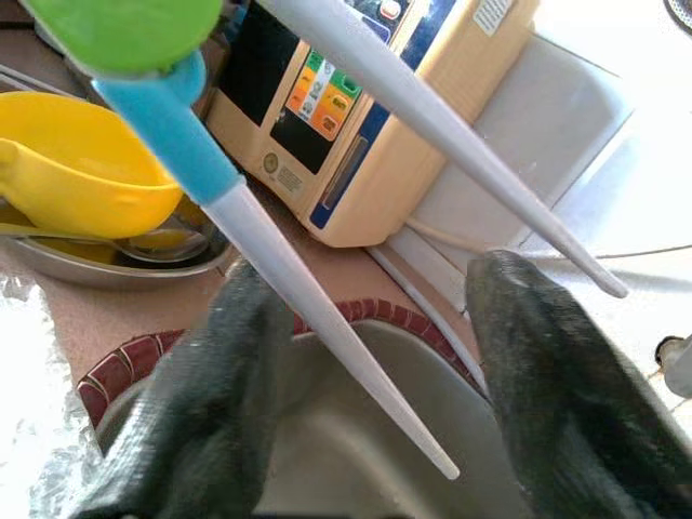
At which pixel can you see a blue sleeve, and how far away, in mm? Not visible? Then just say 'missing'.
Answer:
column 163, row 112, 55 mm
